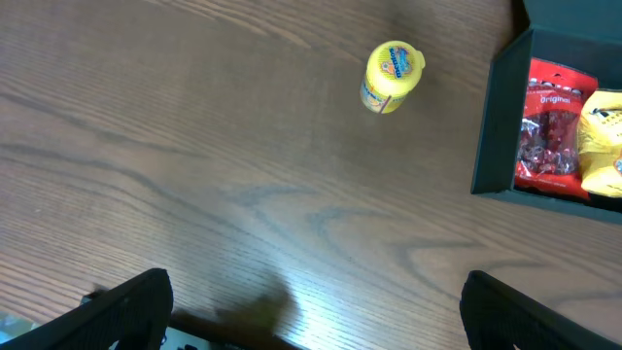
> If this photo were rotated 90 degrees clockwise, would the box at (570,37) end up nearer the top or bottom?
bottom
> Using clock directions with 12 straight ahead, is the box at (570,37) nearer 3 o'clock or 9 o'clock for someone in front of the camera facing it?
9 o'clock
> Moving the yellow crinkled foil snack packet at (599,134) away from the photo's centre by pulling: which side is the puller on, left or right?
right
